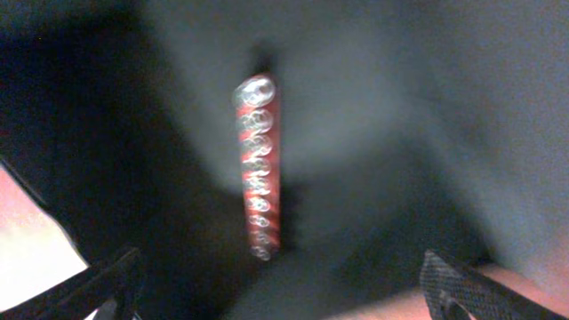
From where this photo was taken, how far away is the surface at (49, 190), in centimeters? 14.8 cm
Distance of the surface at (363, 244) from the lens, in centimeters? 20.4 cm
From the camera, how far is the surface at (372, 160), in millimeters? 182 mm
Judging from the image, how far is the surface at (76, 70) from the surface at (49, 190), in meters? 0.080 m
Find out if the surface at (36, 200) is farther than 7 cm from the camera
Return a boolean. True
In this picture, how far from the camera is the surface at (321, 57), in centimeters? 16.5 cm
